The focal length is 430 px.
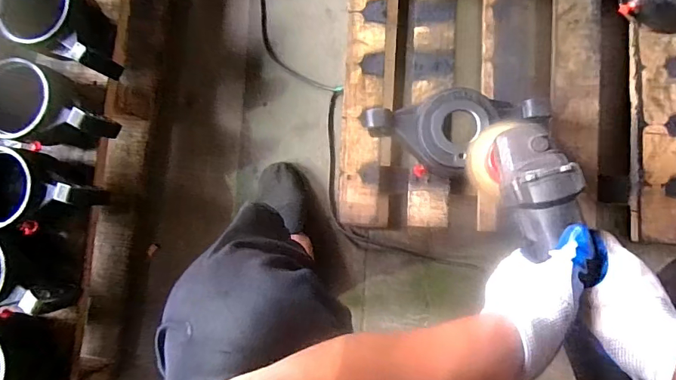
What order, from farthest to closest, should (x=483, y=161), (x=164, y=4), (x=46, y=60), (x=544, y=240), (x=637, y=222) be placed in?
(x=164, y=4), (x=46, y=60), (x=637, y=222), (x=483, y=161), (x=544, y=240)

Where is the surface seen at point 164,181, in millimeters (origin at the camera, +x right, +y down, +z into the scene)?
(-324, -16, 799)

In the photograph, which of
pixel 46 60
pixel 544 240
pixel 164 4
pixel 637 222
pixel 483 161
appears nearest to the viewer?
pixel 544 240

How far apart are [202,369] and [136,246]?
621 mm

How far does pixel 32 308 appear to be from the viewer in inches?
22.87

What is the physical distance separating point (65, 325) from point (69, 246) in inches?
4.77

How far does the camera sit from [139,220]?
800 millimetres

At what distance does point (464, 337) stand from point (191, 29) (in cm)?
75.3

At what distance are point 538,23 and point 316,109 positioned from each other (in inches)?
16.14

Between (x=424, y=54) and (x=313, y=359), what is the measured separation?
51.2 cm

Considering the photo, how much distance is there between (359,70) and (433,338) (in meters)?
0.454

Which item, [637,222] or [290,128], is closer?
[637,222]

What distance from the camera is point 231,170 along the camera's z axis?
0.773 m

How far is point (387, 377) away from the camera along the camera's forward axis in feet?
0.827

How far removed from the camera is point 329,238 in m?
0.727

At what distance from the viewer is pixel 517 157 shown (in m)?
0.432

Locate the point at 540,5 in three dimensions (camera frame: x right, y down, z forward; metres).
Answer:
(0.348, -0.317, 0.720)

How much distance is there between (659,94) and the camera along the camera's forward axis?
591 mm

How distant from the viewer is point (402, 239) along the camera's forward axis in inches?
28.58

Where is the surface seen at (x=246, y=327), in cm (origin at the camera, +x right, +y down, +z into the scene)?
(-5.6, 8.4, 26.6)

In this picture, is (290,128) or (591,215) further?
(290,128)

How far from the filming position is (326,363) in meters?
0.244
